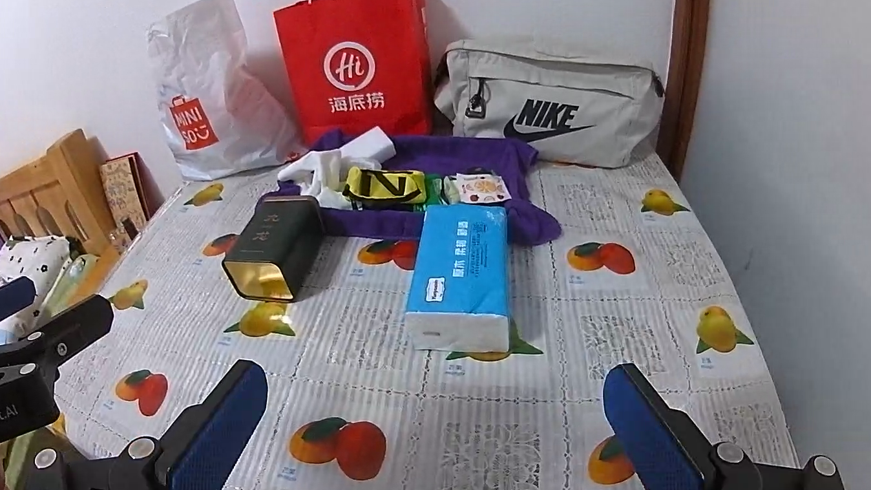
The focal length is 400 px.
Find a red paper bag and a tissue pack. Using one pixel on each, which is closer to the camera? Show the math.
Red paper bag: at (354, 51), depth ≈ 56.1 cm
Tissue pack: at (458, 290), depth ≈ 34.0 cm
Depths: 34.0 < 56.1
Closer: tissue pack
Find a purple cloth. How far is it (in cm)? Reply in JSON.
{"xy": [440, 156], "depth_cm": 61.9}
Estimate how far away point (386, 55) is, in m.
0.567
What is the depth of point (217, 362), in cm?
35.9
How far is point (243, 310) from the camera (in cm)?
41.6
